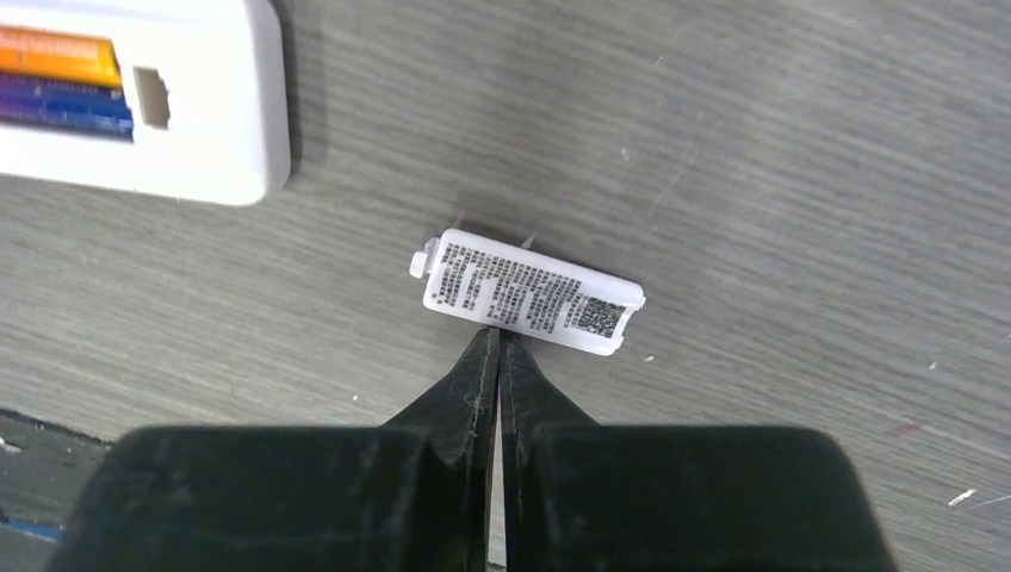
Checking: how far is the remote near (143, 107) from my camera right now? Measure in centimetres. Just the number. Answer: 11.0
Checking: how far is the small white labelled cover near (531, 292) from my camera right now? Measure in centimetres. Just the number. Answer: 13.6
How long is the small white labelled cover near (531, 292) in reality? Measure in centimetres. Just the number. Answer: 6.0
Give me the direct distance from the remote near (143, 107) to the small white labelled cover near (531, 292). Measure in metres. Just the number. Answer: 0.097
